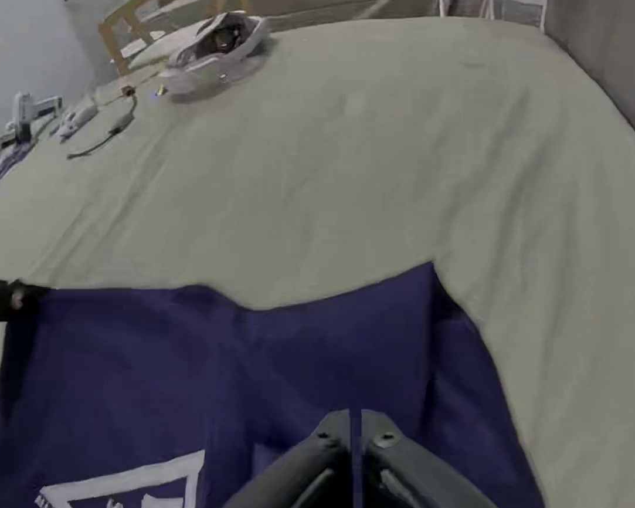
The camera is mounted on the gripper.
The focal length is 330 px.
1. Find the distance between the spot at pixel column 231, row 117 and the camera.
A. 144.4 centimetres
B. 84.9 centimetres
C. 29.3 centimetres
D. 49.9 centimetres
D. 49.9 centimetres
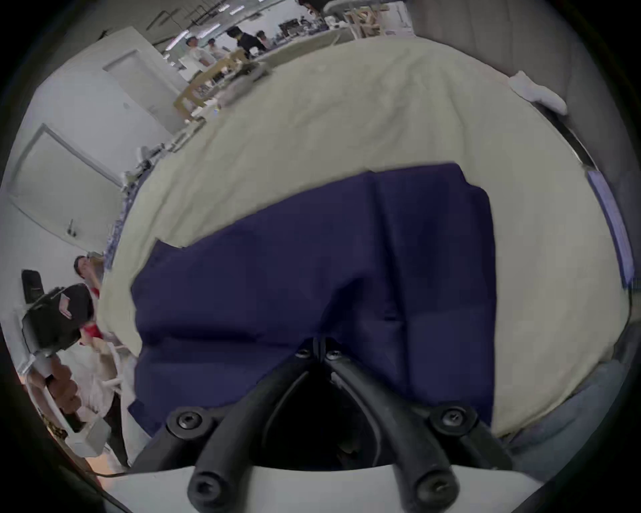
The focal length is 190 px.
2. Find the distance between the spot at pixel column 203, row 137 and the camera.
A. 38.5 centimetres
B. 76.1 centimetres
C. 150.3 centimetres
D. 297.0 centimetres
A. 38.5 centimetres
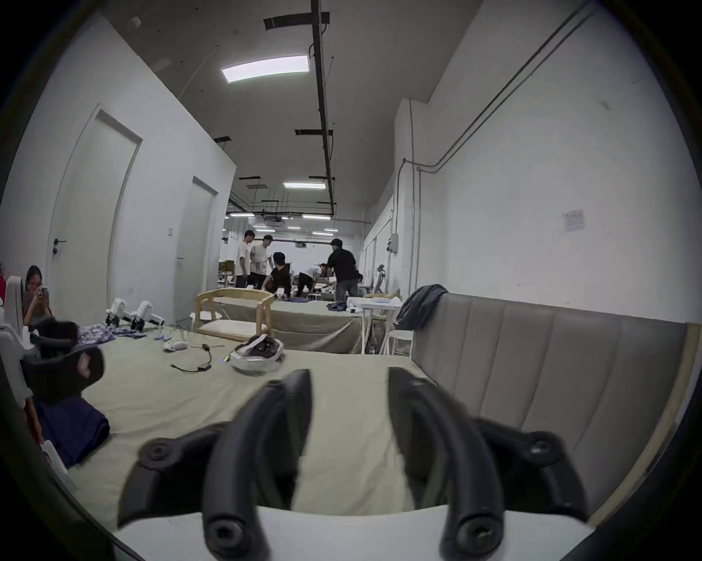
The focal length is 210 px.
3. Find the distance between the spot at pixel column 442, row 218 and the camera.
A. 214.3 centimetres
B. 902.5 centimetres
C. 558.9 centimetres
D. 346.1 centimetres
D. 346.1 centimetres
